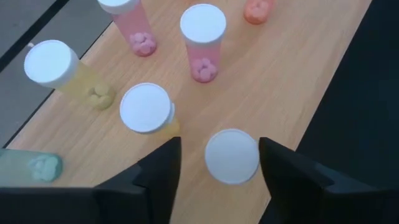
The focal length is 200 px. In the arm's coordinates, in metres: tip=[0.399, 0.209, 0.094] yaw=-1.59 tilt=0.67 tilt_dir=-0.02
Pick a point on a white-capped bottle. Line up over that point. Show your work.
White-capped bottle: at (232, 156)
Going straight down, the gripper lands at: (219, 149)
Error right in the image ≈ 0.005 m
Error up in the image ≈ -0.005 m
Image right, in the arm's axes = (cos(yaw), sin(yaw)) = (cos(-1.59), sin(-1.59)) = (-0.019, -1.000)
Image up, in the arm's axes = (-sin(yaw), cos(yaw)) = (1.000, -0.019)
Move = error right · image right + error up · image up = 0.005 · (-0.019, -1.000) + (-0.005) · (1.000, -0.019) = (-0.005, -0.005) m
New position = tip + move = (0.399, 0.209) + (-0.005, -0.005) = (0.394, 0.204) m
Length of the move = √((-0.005)² + (-0.005)²) = 0.007 m
Lined up before moving (within 0.02 m)? 0.007 < 0.02, so yes
